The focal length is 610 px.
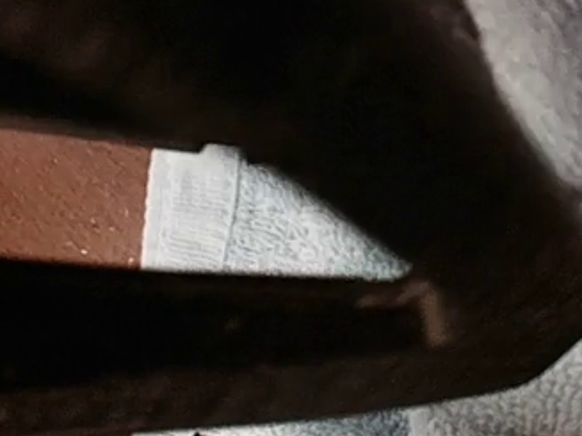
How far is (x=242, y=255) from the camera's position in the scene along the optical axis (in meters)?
0.12

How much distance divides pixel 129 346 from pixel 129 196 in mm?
125

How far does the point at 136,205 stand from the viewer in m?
0.16

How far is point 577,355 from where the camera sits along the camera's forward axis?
8.0 centimetres

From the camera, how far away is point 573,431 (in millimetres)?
83

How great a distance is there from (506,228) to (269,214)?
3.48 inches

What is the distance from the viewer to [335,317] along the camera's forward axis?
4.1cm

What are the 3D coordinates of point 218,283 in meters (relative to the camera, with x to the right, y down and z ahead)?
(-0.005, 0.005, 0.042)

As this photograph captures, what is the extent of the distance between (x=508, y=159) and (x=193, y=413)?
0.03 metres

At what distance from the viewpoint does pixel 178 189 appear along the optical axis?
13.1 cm

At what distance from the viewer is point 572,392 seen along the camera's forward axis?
81mm

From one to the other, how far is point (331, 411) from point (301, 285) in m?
0.01

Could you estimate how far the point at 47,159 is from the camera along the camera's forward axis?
0.17 meters

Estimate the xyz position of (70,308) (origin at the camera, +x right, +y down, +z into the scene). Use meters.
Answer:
(-0.015, 0.006, 0.039)

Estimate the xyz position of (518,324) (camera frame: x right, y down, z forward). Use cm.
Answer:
(1.7, 0.8, 4.2)

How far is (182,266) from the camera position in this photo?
131mm
